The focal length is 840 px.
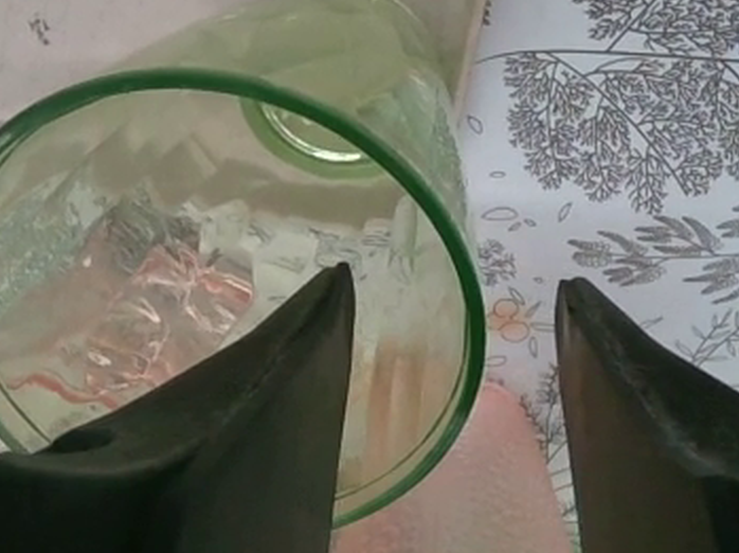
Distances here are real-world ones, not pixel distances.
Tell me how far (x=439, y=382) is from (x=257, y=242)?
0.15m

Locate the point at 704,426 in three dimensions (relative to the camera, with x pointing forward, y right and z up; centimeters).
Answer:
(7.9, 3.2, -1.5)

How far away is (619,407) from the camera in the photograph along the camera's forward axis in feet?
0.29

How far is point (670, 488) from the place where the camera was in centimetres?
6.7

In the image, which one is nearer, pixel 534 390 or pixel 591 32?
pixel 591 32

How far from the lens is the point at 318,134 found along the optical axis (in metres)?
0.26

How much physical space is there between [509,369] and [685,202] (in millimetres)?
86

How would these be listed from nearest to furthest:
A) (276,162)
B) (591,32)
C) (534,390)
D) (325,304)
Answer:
(325,304), (591,32), (276,162), (534,390)

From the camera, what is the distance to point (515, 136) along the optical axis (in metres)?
0.26

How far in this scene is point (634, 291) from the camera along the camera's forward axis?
277mm

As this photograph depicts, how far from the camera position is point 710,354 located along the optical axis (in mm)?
286

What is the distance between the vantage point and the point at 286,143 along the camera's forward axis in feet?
0.85

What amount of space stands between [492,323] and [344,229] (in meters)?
0.06

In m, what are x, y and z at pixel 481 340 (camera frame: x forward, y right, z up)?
(0.128, 0.017, -0.010)

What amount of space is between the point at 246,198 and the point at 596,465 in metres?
0.19

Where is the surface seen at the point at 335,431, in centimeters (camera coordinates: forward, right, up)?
(13.1, -0.5, -2.3)

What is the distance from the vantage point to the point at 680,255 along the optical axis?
0.27 metres

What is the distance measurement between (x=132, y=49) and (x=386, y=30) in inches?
3.15

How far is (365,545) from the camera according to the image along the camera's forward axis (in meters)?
0.23

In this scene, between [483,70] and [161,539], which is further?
[483,70]

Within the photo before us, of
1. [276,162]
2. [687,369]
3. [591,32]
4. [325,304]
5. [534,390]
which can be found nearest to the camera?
[687,369]

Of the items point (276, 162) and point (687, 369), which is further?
point (276, 162)

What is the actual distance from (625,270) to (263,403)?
0.21m
